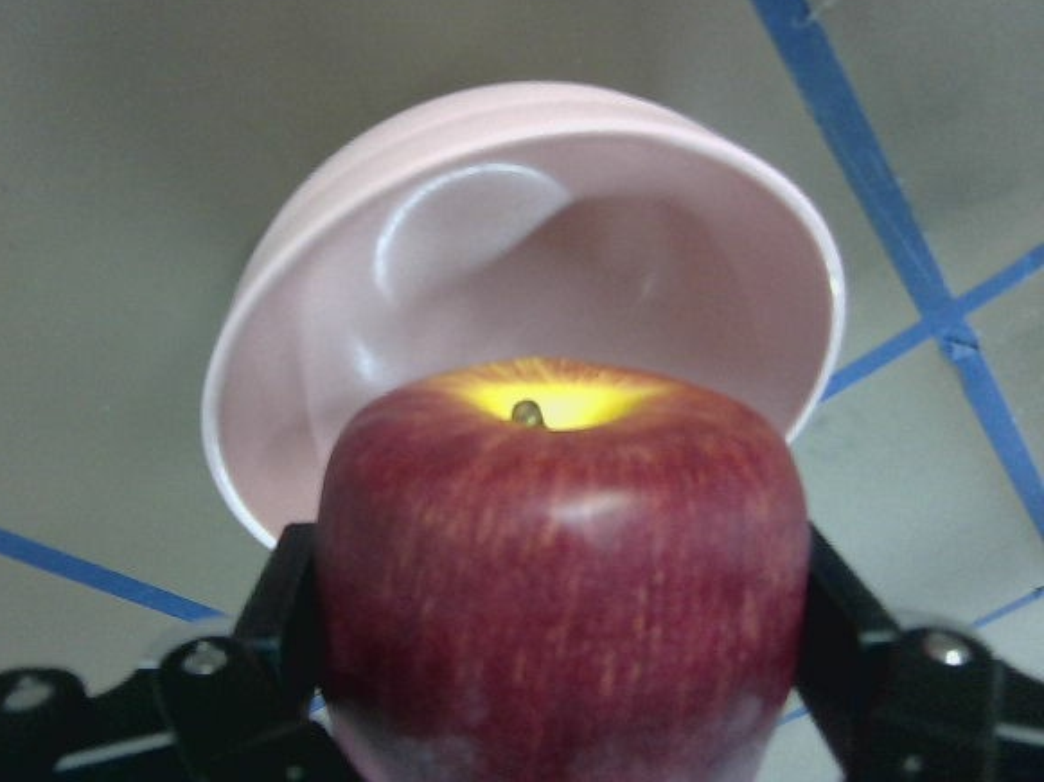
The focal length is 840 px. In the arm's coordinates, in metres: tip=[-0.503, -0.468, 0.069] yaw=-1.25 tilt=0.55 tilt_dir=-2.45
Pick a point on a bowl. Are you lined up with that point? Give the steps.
Bowl: pixel (487, 241)
Spot straight below the gripper: (469, 316)
Gap right in the picture ≈ 0.006 m
Gap up in the picture ≈ 0.022 m
Picture right, in the arm's axes = (cos(yaw), sin(yaw)) = (cos(-1.25), sin(-1.25)) = (0.315, -0.949)
Picture up, in the arm's axes = (-sin(yaw), cos(yaw)) = (0.949, 0.315)
Move = gap right × picture right + gap up × picture up = 0.006 × (0.315, -0.949) + 0.022 × (0.949, 0.315) = (0.023, 0.001) m
Goal = tip + move = (-0.503, -0.468) + (0.023, 0.001) = (-0.480, -0.467) m
Length of the move = √(0.023² + 0.001²) = 0.023 m
Lined up (within 0.02 m)? 0.023 ≥ 0.02, so no
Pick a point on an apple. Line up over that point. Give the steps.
Apple: pixel (561, 567)
Spot straight below the gripper: (469, 316)
Gap right in the picture ≈ -0.007 m (as if seen from straight overhead; perspective puts the point's pixel right of the landing spot)
Gap up in the picture ≈ 0.042 m (as if seen from straight overhead; perspective puts the point's pixel below the landing spot)
Picture right, in the arm's axes = (cos(yaw), sin(yaw)) = (cos(-1.25), sin(-1.25)) = (0.315, -0.949)
Picture up, in the arm's axes = (-sin(yaw), cos(yaw)) = (0.949, 0.315)
Move = gap right × picture right + gap up × picture up = -0.007 × (0.315, -0.949) + 0.042 × (0.949, 0.315) = (0.038, 0.020) m
Goal = tip + move = (-0.503, -0.468) + (0.038, 0.020) = (-0.465, -0.448) m
Length of the move = √(0.038² + 0.020²) = 0.043 m
Already lined up (within 0.02 m)? 0.043 ≥ 0.02, so no
